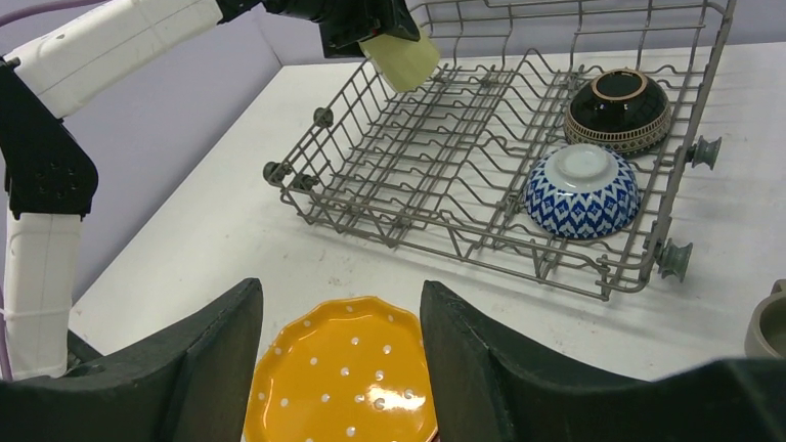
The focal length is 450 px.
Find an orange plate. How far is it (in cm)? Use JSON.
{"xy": [341, 416], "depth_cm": 39.8}
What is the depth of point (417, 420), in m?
0.369
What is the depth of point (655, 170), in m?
0.476
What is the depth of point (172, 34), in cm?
40.2
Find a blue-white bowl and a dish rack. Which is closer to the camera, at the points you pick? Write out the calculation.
Blue-white bowl: pixel (582, 196), depth ~ 43.9 cm
Dish rack: pixel (404, 170), depth ~ 63.9 cm
Depths: 43.9 < 63.9
Closer: blue-white bowl
